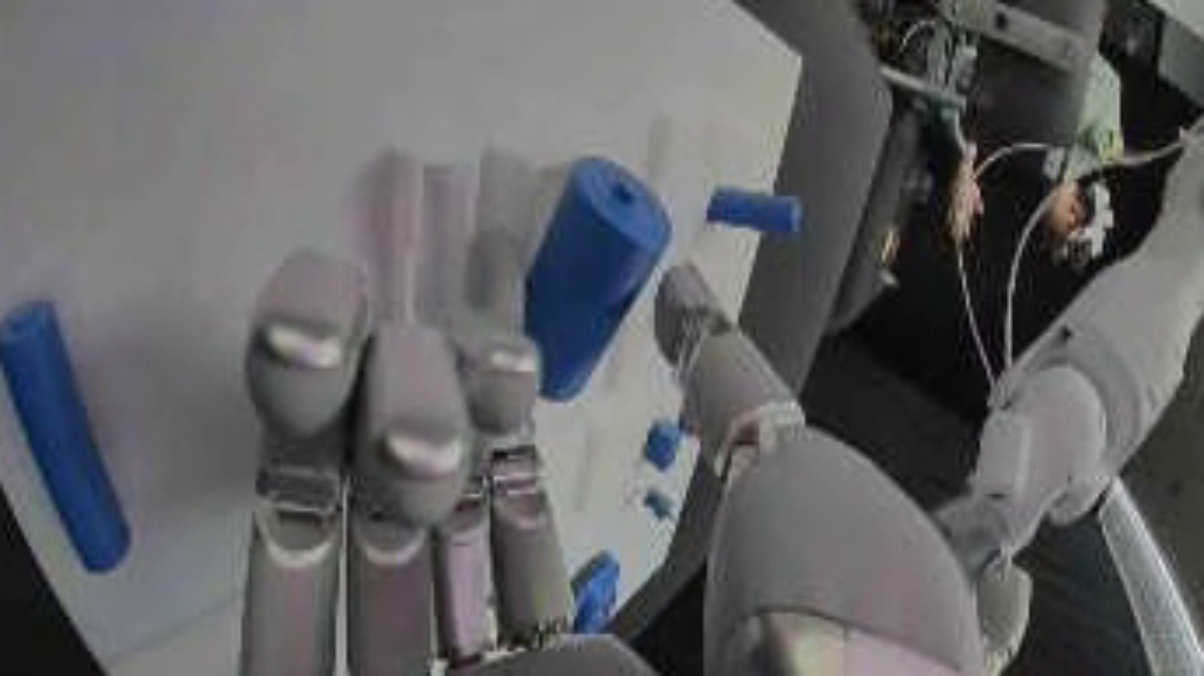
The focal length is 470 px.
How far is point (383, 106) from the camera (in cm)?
10.5
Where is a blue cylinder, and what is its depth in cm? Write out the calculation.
Pixel: (607, 232)
Edge pixels: (535, 258), (629, 305)
Size in pixels = √((629 - 535)² + (305 - 258)²) = 105 px
Actual size ≈ 3.1 cm
Depth = focal length · actual size / size in pixels = 470 · 3.1 / 105 = 13.9 cm
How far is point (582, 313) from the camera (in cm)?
14.4
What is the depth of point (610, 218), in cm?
12.9
